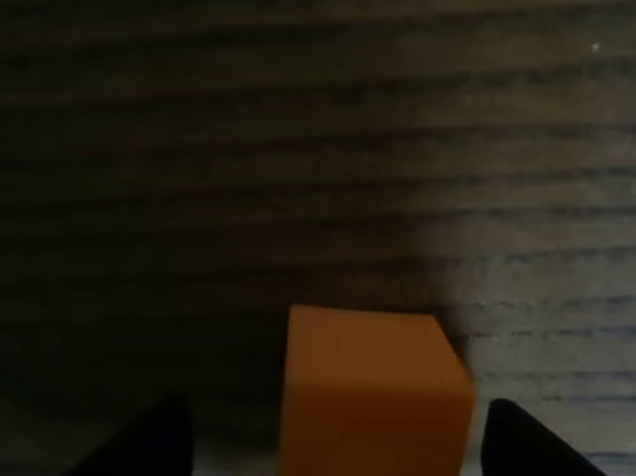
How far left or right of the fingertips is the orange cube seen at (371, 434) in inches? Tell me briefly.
For the orange cube seen at (371, 434): 0.2in to the right.
